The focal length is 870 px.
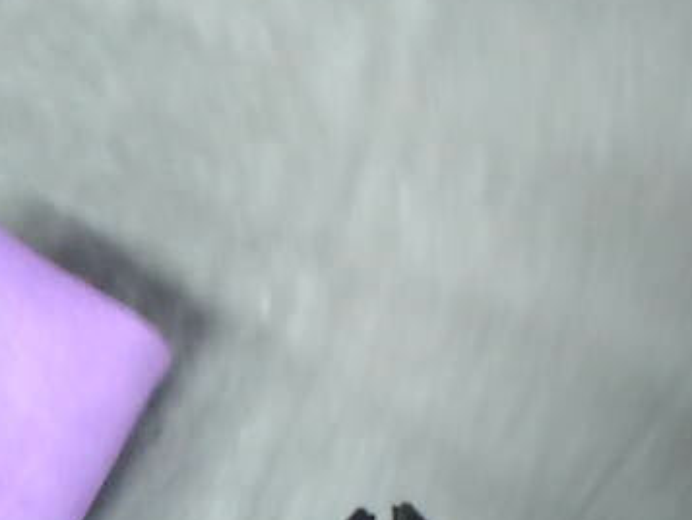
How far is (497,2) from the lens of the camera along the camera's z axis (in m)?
0.338

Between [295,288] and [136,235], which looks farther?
[136,235]

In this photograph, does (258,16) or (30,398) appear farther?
(258,16)

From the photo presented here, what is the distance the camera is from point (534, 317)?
0.278 meters

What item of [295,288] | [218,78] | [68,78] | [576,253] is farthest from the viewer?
[68,78]

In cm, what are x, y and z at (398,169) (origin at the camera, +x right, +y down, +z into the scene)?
(1.9, -3.2, 31.8)

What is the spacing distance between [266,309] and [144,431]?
0.059 metres

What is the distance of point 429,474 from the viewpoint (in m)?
0.265

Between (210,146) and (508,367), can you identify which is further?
(210,146)

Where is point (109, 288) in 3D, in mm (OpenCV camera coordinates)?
(-89, 11, 334)

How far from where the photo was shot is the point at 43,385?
275 millimetres

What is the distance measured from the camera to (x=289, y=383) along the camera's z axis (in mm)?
294

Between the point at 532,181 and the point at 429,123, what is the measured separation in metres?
0.046

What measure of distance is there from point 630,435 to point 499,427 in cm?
3.9

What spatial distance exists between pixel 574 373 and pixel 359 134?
123 mm

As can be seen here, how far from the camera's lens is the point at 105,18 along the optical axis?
15.67 inches

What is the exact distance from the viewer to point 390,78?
1.106 feet

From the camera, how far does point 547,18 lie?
1.074ft

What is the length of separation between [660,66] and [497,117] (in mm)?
57

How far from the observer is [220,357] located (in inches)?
12.05

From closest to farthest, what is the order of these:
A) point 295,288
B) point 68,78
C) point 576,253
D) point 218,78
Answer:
point 576,253, point 295,288, point 218,78, point 68,78

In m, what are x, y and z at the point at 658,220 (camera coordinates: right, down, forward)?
(0.100, -0.013, 0.280)

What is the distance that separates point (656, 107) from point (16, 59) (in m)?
0.274
